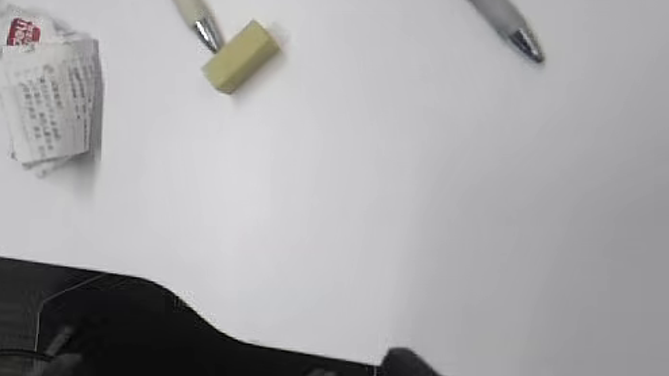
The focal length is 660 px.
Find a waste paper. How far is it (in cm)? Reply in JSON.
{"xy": [49, 100], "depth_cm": 29.6}
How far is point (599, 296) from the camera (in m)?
0.278
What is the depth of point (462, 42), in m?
0.276
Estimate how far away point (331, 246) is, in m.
0.302
